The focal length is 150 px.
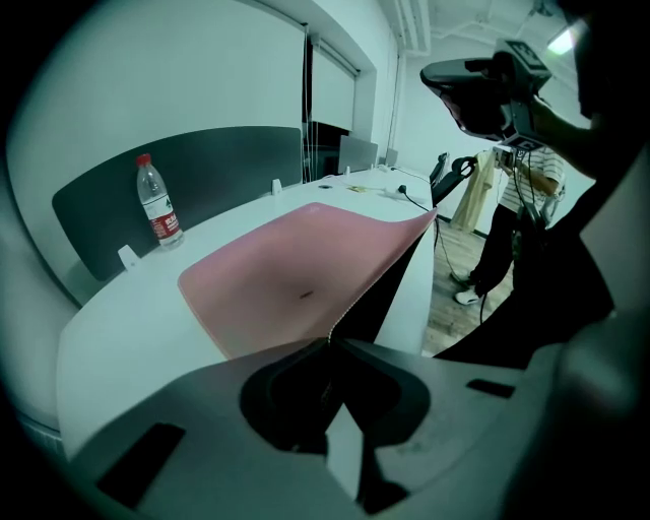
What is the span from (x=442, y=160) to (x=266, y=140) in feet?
8.078

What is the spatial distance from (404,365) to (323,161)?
1.553 metres

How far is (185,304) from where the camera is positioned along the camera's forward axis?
0.643 feet

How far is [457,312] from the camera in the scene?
41.28 inches

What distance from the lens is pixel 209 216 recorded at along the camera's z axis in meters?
0.416

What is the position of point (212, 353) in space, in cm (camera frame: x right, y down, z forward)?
(-14.3, 11.8, 15.1)

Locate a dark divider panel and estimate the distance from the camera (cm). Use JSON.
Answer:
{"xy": [213, 168], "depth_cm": 35.4}

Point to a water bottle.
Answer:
(158, 202)

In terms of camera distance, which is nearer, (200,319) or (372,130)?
(200,319)

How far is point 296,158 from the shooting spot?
599mm

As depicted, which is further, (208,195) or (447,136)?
(447,136)

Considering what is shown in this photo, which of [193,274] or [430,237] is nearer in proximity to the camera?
[193,274]

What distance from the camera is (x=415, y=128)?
180.7cm

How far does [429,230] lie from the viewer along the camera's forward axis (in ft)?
1.379

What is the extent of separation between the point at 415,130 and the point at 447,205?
146.8 centimetres

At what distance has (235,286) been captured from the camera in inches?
8.92

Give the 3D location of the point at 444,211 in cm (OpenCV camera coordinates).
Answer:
(227.4, -94.3, 248.0)

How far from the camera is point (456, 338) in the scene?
2.869 ft

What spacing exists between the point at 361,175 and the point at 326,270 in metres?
1.031
